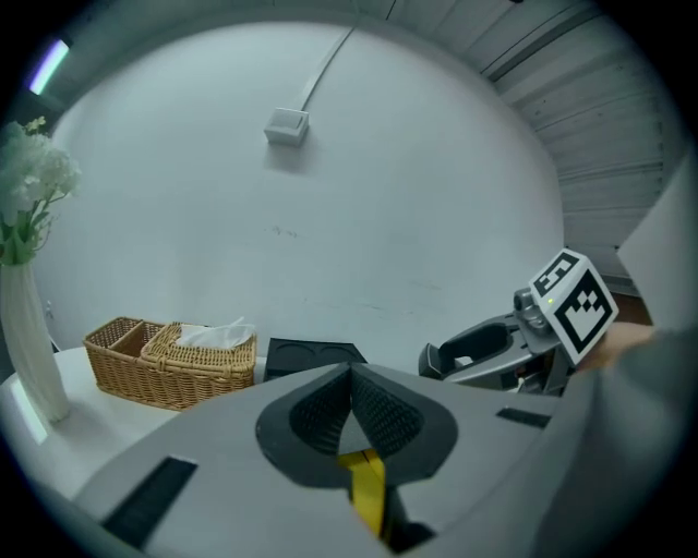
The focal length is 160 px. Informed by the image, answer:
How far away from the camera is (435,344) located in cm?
48.6

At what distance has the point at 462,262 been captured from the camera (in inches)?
18.73

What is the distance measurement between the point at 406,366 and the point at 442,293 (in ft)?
0.84

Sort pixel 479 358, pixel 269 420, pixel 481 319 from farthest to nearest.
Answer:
pixel 481 319
pixel 479 358
pixel 269 420

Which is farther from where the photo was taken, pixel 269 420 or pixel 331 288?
pixel 331 288

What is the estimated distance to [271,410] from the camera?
0.178 feet

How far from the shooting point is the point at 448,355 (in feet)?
0.69

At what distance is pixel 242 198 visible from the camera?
0.34 metres

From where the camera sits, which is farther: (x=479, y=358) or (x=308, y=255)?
(x=308, y=255)

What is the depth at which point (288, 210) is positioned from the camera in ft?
1.19

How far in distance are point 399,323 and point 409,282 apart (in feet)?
0.39

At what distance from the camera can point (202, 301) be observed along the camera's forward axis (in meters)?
0.34

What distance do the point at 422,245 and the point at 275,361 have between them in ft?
1.49

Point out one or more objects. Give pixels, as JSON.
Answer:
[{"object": "wall fitting", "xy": [287, 126]}]

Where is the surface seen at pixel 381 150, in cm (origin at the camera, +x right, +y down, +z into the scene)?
(8.9, -36.3, 38.7)

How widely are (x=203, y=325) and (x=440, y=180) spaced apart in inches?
31.59

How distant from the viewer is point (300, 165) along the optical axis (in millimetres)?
354

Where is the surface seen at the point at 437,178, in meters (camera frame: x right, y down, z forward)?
(0.276, -0.319, 0.429)
